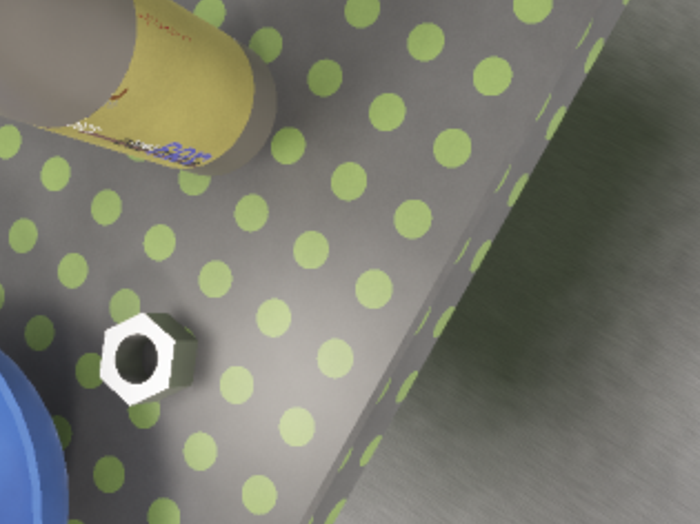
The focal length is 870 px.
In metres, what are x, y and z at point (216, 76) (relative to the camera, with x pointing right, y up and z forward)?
(-0.038, 0.054, 0.259)

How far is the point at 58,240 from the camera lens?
12.71 inches

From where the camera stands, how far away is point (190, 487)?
29.4 centimetres

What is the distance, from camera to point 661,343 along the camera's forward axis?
955 millimetres

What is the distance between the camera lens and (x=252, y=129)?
28.3 centimetres

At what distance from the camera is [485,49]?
0.265m

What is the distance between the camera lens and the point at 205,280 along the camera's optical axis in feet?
0.977

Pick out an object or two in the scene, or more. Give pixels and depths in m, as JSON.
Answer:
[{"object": "bottle", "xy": [50, 34], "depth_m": 0.208}, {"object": "nut", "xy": [130, 358], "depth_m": 0.300}]

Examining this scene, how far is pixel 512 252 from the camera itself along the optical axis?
1.033m

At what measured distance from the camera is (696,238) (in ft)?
3.106
